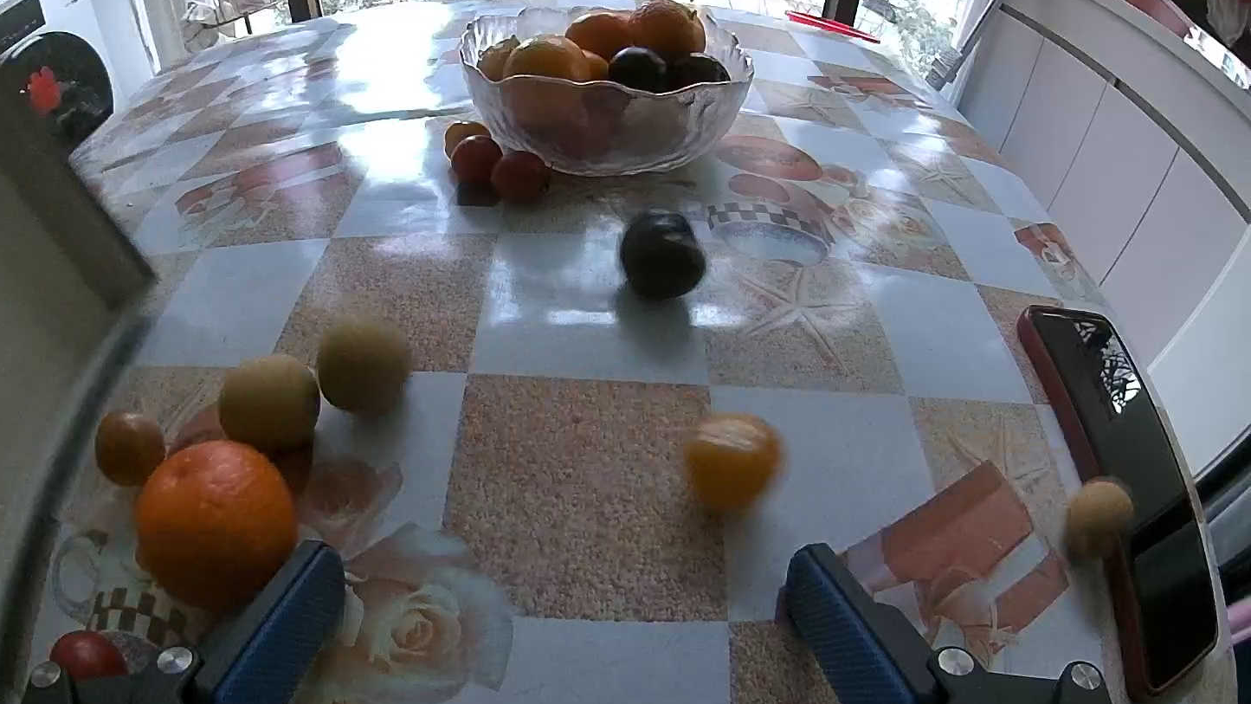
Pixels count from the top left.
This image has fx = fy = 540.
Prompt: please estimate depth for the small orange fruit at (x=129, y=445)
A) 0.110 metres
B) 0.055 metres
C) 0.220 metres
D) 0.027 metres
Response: A

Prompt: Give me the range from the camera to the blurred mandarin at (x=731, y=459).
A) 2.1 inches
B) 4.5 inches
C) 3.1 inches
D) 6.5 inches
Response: B

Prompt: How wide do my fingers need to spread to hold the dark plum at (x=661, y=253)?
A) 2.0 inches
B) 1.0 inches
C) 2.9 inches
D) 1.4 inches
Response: B

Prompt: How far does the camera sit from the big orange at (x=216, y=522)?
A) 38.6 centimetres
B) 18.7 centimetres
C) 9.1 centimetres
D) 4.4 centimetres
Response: C

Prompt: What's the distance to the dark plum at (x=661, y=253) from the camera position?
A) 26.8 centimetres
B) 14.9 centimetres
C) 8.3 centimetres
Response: B

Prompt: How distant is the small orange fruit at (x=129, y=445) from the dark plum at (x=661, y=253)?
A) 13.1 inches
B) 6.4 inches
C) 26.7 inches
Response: B

